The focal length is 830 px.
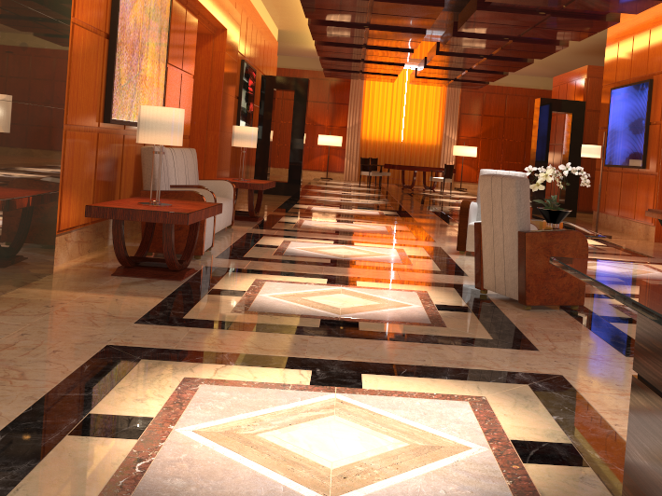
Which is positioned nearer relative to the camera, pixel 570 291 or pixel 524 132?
pixel 570 291

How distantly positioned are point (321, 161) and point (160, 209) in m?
23.1

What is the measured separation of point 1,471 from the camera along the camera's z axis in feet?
8.74

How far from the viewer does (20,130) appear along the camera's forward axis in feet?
17.3

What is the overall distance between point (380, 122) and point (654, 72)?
16241mm

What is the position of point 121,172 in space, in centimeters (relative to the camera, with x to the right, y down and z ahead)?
(-197, -71, 792)

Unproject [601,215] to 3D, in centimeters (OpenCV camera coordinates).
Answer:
(510, -60, 1530)

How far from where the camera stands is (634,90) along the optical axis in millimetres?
13524

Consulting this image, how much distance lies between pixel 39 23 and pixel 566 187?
45.3 feet

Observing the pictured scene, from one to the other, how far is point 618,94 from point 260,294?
10.6 metres

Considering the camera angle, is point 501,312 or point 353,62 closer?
point 501,312

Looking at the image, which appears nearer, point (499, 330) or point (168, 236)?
point (499, 330)

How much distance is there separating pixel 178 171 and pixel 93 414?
229 inches

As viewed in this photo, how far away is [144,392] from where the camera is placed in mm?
3517

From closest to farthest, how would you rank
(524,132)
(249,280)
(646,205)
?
(249,280) → (646,205) → (524,132)

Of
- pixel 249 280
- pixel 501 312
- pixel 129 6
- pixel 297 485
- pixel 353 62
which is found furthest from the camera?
pixel 353 62

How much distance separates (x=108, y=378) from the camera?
3.68 meters

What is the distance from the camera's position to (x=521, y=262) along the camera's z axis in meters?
5.92

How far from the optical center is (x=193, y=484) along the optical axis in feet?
8.67

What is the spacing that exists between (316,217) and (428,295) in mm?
6370

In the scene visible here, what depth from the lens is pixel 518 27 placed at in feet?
42.9

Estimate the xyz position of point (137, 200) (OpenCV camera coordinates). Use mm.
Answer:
(-1508, -375, 6581)

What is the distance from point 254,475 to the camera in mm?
2734
